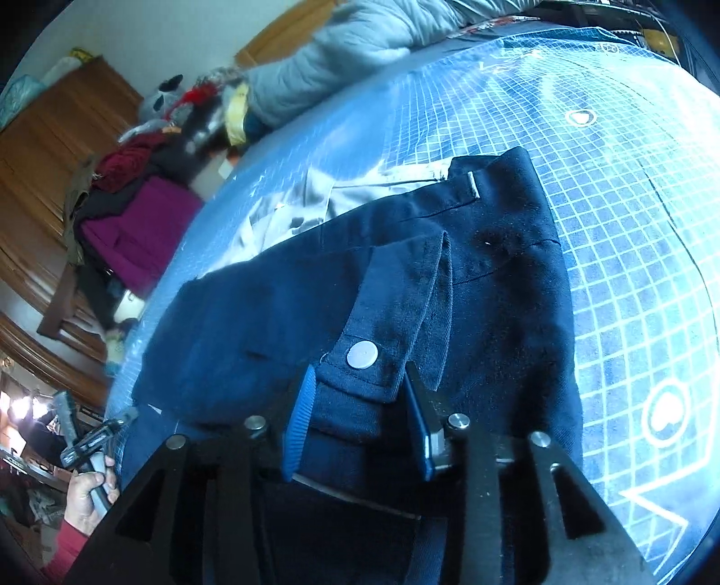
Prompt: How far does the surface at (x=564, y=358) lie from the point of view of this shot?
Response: 8.1 cm, roughly.

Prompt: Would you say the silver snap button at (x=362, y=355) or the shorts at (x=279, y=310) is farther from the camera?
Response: The more distant is the shorts.

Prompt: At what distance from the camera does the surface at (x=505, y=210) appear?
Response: Estimated at 14.8 cm.

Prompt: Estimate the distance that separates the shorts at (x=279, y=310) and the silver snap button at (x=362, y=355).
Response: I get 8.5 cm.

